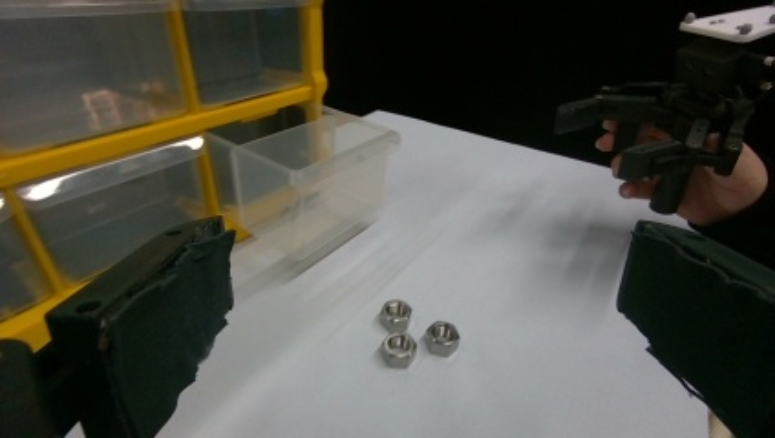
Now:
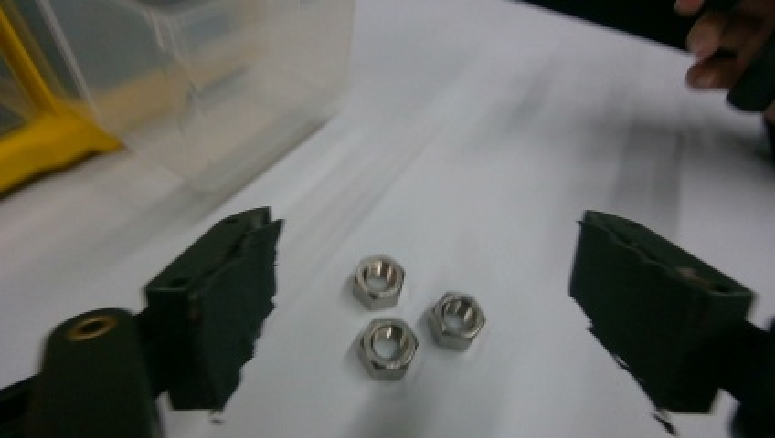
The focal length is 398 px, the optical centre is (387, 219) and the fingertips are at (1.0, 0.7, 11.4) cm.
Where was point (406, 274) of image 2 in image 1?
[413, 311]
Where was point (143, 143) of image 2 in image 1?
[264, 233]
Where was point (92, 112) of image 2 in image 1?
[239, 216]
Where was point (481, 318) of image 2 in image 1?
[457, 335]
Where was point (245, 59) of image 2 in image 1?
[325, 188]
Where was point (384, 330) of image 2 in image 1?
[396, 338]
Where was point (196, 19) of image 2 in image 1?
[308, 172]
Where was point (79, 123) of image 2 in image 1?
[228, 222]
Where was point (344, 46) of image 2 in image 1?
[381, 179]
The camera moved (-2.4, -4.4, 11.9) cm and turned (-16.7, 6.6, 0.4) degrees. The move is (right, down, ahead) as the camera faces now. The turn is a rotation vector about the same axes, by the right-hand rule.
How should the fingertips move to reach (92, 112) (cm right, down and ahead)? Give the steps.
Match in image 1: (239, 216)
Lens distortion: small
With the camera's turn undone = (239, 216) rotated by (16.7, -6.6, -0.4) degrees = (175, 94)
Disparity in x = 175 - 92 = 83 px
Pixels from centre = 175 - 387 = -212 px
Depth = (focal length × move right - pixels from centre × move ahead) / disparity = (398 × (-2.4) - (-212) × 11.9) / 83 = (-955.2 - (-2522.8)) / 83 = 1567.6 / 83 = 18.9 cm
Right of the camera ≈ -14.2 cm
Down from the camera ≈ -5.1 cm
Offset = (right, down, depth) - fingertips = (-14.2, -5.1, 18.9) - (1.0, 0.7, 11.4) = (-15.2, -5.8, 7.5) cm
Between the fingers? no
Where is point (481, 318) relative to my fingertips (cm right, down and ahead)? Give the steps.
Match in image 1: (457, 335)
Lens distortion: small
With the camera's turn undone = (457, 335) rotated by (16.7, -6.6, -0.4) degrees = (409, 215)
Disparity in y = 215 - 318 = -103 px
Pixels from centre = 215 - 219 = -4 px
Depth = (focal length × move down - pixels from centre × move ahead) / disparity = (398 × (-4.4) - (-4) × 11.9) / (-103) = (-1751.2 - (-47.6)) / (-103) = -1703.6 / (-103) = 16.5 cm
Right of the camera = (x - centre x) × depth / focal length = (481 - 387) × 16.5 / 398 = 3.9 cm
Down from the camera = (y - centre y) × depth / focal length = (318 - 219) × 16.5 / 398 = 4.1 cm
Offset = (right, down, depth) - fingertips = (3.9, 4.1, 16.5) - (1.0, 0.7, 11.4) = (2.9, 3.4, 5.1) cm
Between the fingers? no
